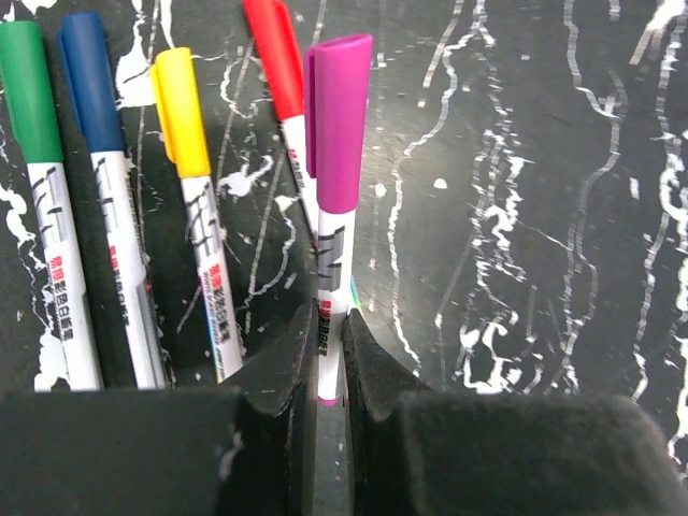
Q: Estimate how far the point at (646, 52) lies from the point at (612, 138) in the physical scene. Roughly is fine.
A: 0.04 m.
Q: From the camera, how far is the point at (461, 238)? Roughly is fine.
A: 0.19 m.
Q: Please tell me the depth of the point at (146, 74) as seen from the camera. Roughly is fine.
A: 0.15 m.
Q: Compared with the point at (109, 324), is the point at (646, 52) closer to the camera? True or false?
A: False.
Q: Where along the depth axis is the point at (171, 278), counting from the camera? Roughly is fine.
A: 0.16 m.
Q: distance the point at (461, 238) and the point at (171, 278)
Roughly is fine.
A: 0.12 m.
